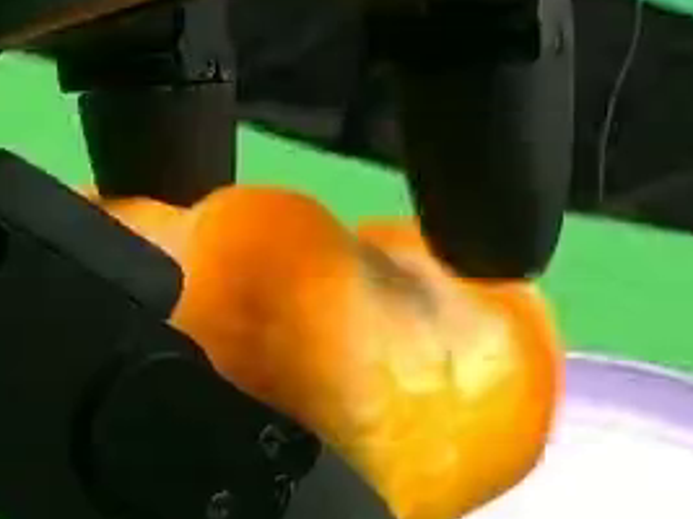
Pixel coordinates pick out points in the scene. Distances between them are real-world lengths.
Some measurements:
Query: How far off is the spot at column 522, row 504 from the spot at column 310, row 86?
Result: 74.6 cm
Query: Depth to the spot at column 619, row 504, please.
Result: 33.0 cm
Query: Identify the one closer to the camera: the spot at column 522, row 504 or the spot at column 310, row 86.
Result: The spot at column 522, row 504
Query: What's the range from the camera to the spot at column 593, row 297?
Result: 47.4 cm
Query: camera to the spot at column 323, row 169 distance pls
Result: 54.4 cm
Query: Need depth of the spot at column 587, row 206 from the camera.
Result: 101.9 cm
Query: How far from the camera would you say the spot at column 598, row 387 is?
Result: 35.9 cm
